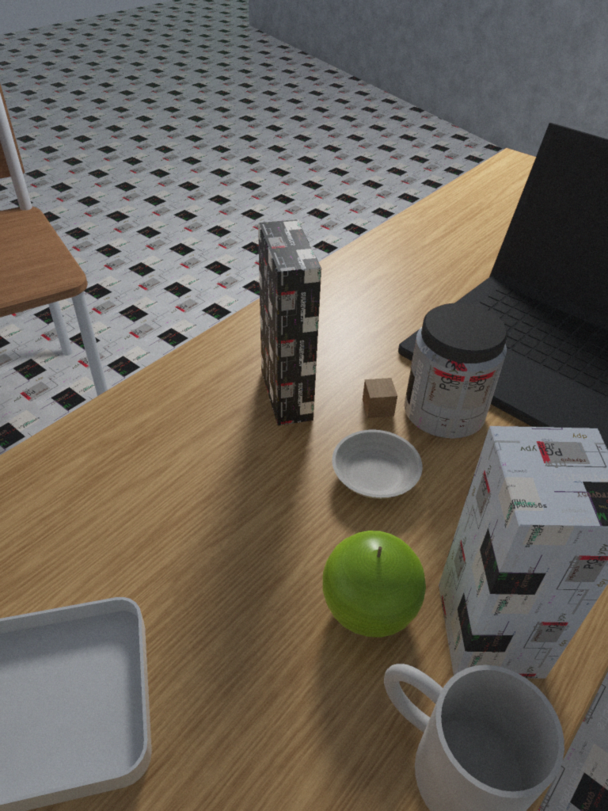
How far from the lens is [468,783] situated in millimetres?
342

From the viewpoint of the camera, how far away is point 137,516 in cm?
55.6

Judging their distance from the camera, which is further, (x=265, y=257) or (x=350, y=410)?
(x=350, y=410)

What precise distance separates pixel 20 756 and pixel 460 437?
0.44 m

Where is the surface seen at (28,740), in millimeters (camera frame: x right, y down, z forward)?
(-181, 219, 420)

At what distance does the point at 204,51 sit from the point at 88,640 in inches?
177.47

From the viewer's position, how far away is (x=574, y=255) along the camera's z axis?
762mm

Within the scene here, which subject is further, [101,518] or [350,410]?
[350,410]

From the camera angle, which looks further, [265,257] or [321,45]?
[321,45]

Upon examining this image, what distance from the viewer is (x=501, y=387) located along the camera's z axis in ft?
2.21

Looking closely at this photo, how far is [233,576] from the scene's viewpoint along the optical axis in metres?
0.52

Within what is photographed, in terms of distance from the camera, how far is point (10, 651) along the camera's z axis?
463mm

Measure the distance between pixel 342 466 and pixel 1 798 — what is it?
35.0cm

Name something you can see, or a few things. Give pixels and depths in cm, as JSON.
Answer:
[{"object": "bowl", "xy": [377, 463], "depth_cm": 60.3}, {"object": "box", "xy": [288, 318], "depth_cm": 55.4}]

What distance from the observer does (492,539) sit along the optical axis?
381 mm

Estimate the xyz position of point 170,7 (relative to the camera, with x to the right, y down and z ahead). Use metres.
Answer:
(-1.050, -3.132, 5.047)

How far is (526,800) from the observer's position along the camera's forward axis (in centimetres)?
34.1

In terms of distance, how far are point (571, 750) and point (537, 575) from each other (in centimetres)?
99.1
